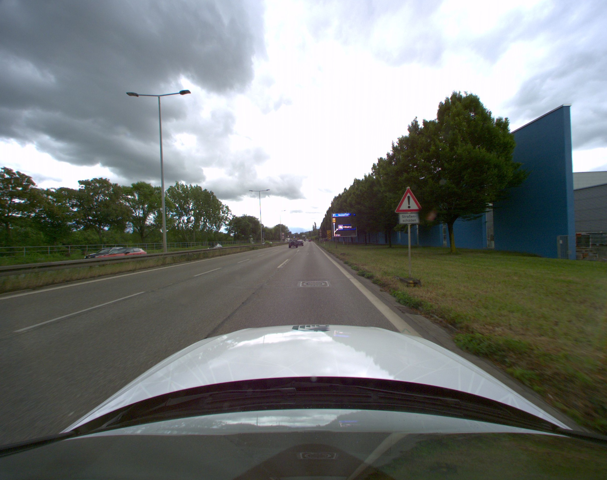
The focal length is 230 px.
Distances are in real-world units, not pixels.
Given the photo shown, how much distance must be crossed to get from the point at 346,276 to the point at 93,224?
4166 centimetres

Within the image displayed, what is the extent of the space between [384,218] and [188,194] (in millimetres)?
52157

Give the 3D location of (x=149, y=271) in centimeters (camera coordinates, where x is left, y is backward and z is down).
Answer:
(801, -1148, 167)

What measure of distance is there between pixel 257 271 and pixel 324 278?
12.6ft

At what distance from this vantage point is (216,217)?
70.5m

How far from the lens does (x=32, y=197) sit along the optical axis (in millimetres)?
26235

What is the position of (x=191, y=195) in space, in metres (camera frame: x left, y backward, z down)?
(30.10, -58.93, -10.95)

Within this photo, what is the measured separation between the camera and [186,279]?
29.1ft

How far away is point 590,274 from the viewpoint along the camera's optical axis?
21.2 feet

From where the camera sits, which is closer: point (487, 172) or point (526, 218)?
point (487, 172)

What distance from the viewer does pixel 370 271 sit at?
9.31 m

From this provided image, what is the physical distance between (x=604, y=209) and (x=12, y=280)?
37.5 meters

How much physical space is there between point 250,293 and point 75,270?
8.28 m

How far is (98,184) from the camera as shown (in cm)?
3404

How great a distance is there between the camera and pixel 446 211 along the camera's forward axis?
13.8 metres

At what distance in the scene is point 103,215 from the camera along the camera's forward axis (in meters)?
32.9

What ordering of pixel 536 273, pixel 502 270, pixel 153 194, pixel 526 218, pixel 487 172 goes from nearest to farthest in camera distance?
pixel 536 273 → pixel 502 270 → pixel 487 172 → pixel 526 218 → pixel 153 194

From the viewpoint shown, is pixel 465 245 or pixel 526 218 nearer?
pixel 526 218

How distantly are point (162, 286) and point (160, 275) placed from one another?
9.06 ft

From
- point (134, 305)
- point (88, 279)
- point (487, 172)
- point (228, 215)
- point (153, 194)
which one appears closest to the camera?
point (134, 305)

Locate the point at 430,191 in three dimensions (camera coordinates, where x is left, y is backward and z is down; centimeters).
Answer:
(-807, -1488, -308)

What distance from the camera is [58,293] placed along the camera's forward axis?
6.80 metres

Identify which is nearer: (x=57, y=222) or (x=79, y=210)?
(x=57, y=222)
